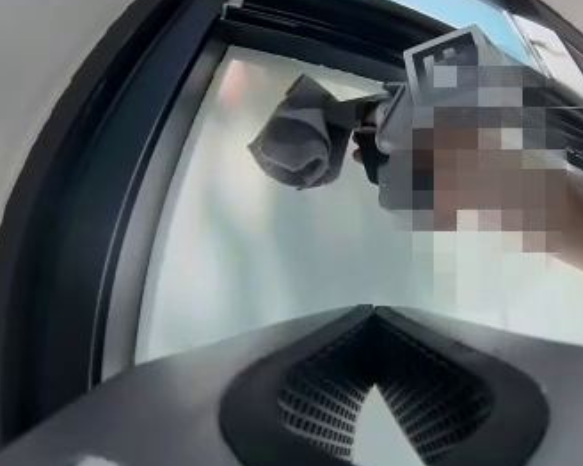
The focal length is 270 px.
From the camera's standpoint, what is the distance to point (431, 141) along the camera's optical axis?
0.557 feet

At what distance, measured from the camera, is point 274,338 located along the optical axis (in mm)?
91

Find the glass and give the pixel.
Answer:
(329, 255)

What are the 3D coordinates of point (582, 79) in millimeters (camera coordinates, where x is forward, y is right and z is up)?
(364, 757, 381)

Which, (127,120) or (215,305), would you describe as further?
(215,305)

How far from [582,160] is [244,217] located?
73.2 centimetres

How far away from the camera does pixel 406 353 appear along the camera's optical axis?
8.7cm

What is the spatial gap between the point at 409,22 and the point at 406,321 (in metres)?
0.35

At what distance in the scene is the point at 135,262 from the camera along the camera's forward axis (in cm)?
22.2

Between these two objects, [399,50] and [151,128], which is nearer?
[151,128]

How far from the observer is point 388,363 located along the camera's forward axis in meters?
0.10

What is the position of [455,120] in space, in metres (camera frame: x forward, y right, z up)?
(0.151, 0.112, 0.077)

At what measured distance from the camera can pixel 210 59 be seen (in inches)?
10.86

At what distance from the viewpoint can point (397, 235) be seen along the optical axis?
0.29 m

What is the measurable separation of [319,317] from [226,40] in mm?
357

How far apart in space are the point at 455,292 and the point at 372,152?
0.20 metres

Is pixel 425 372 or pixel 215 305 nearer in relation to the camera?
pixel 425 372

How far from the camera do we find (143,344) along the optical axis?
0.24 m

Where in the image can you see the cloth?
(303, 136)
